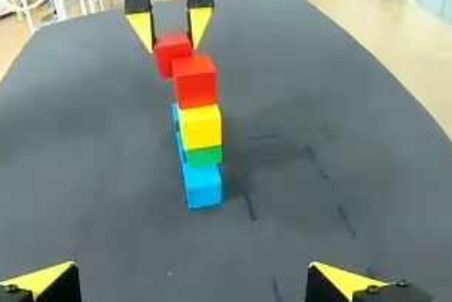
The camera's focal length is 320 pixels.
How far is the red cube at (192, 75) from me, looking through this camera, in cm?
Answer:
approximately 22.0 centimeters
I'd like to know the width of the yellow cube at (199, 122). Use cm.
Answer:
approximately 2.9 centimeters
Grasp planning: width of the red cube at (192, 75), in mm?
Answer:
approximately 30 millimeters
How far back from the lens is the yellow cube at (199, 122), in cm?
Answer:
approximately 23.4 centimeters
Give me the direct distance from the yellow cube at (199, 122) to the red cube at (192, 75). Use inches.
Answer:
approximately 1.4 inches
